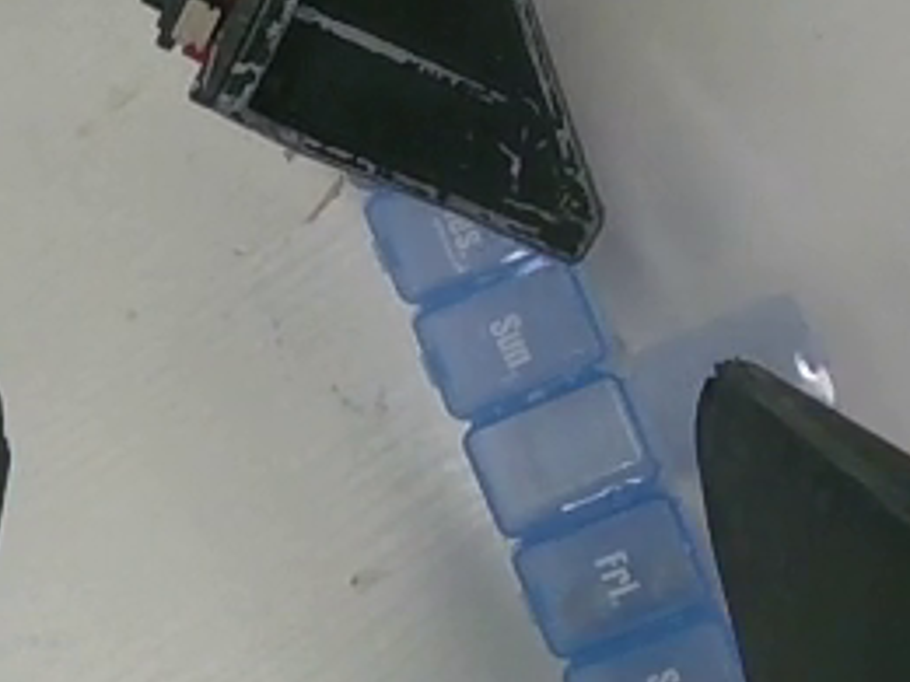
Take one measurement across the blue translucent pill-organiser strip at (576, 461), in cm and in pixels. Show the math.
Real size ≈ 3.9 cm
Edges: (489, 498), (647, 431)
Size in the image = √((647 − 489)² + (498 − 431)²) = 172 px
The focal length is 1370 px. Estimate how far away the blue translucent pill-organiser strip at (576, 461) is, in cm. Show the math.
Distance = focal length × real size / size in the image = 1370 × 3.9 / 172 = 31.1 cm
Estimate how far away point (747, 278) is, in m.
0.334
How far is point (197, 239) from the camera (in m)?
0.366
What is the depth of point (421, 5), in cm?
25.4
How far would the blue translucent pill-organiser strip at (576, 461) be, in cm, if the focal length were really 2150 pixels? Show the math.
Distance = focal length × real size / size in the image = 2150 × 3.9 / 172 = 48.8 cm
